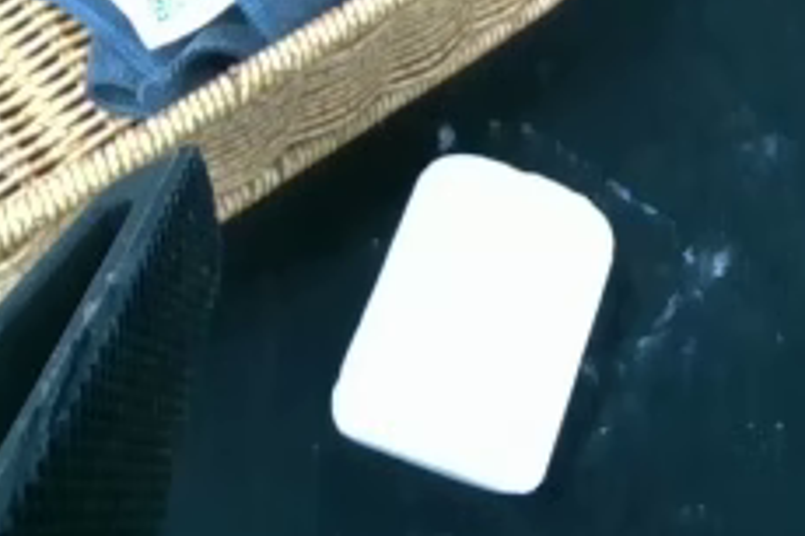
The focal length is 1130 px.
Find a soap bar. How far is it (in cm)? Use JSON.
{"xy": [460, 373], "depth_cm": 29.9}
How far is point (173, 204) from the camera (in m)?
0.111
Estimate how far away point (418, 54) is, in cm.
32.6
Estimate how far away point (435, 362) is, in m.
0.299
